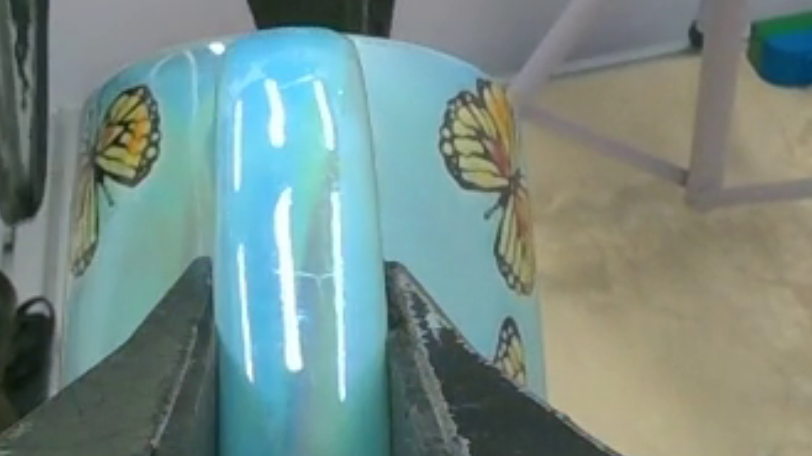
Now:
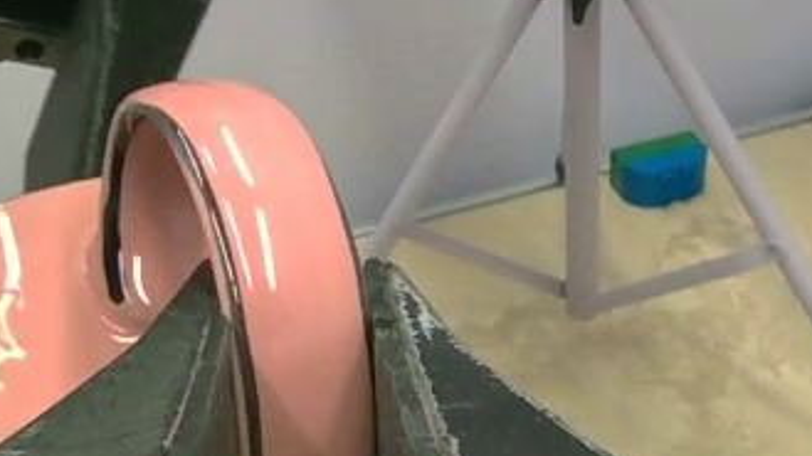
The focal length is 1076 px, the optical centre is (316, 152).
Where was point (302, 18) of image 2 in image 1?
out of view
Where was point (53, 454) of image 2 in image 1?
on the gripper
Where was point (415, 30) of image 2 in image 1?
out of view
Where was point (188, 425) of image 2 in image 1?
on the gripper
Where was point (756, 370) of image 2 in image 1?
out of view
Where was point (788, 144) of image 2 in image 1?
out of view
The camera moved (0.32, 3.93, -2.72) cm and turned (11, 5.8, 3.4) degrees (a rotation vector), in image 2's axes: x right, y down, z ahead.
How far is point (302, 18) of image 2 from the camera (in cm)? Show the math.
Match in image 1: out of view, so can't triangulate
Depth by eye ≈ 74.9 cm
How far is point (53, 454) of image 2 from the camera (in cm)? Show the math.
Match in image 1: it moves with the camera, so can't triangulate
Depth by eye ≈ 8.0 cm
